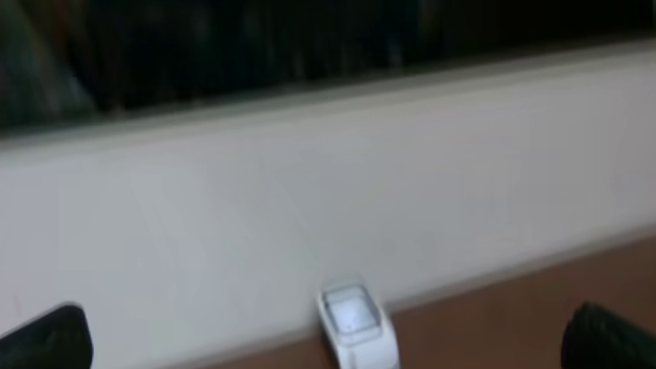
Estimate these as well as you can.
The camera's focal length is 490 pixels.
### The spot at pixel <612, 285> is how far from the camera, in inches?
34.6 inches

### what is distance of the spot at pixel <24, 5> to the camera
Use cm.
59.6 centimetres

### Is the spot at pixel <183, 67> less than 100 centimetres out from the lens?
yes

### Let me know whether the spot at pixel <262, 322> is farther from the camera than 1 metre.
no

